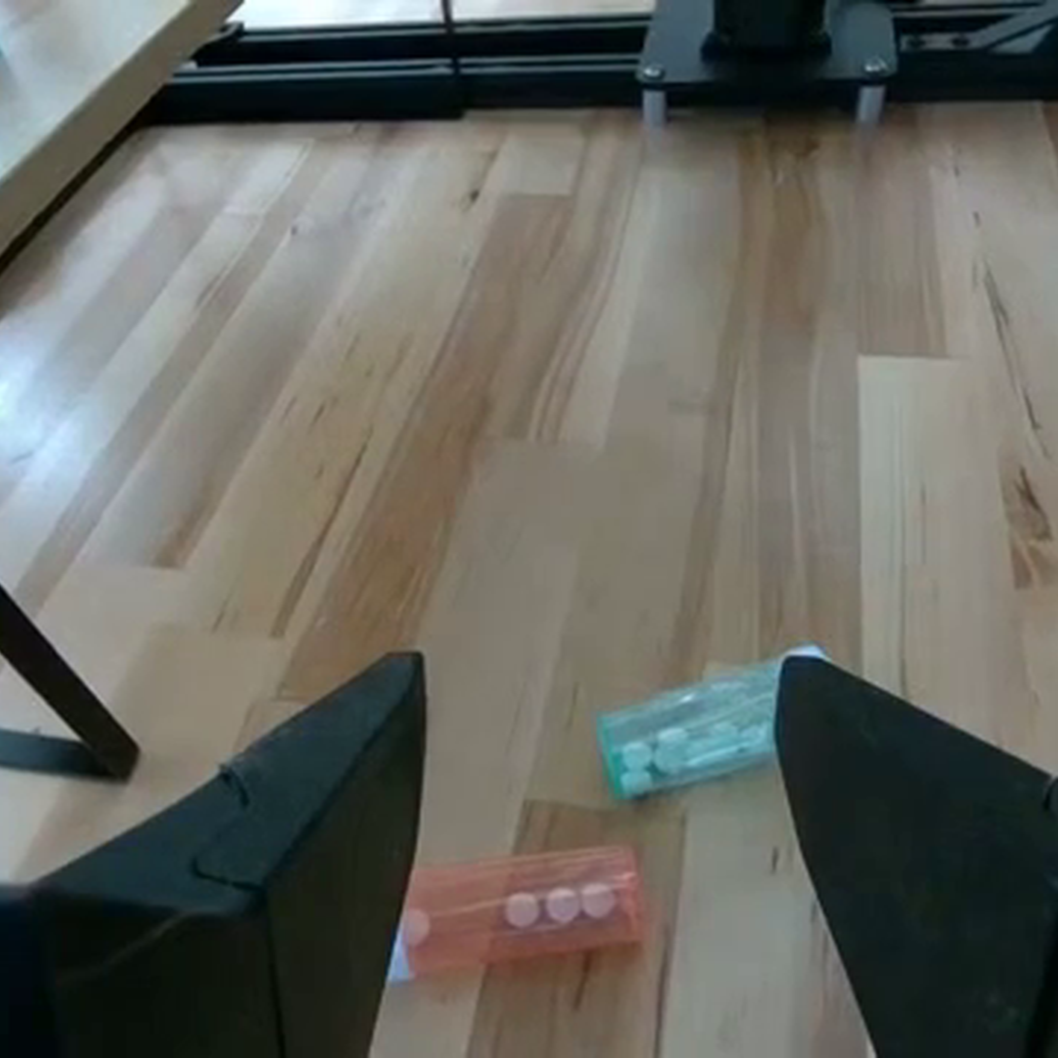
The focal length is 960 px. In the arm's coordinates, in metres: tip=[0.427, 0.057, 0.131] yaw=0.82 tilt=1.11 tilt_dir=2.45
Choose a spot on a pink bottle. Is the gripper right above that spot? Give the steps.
Pink bottle: at (556, 900)
Where the gripper would land: (659, 1053)
Error right in the picture ≈ -0.022 m
Error up in the picture ≈ 0.032 m
Picture right, in the arm's axes = (cos(yaw), sin(yaw)) = (cos(0.82), sin(0.82)) = (0.682, 0.731)
Picture up, in the arm's axes = (-sin(yaw), cos(yaw)) = (-0.731, 0.682)
Move = error right · picture right + error up · picture up = -0.022 · (0.682, 0.731) + 0.032 · (-0.731, 0.682) = (-0.038, 0.006) m
Target = tip + move = (0.427, 0.057) + (-0.038, 0.006) = (0.389, 0.063) m
Distance to move = √((-0.038)² + 0.006²) = 0.038 m
Lined up (within 0.02 m)? 0.038 ≥ 0.02, so no
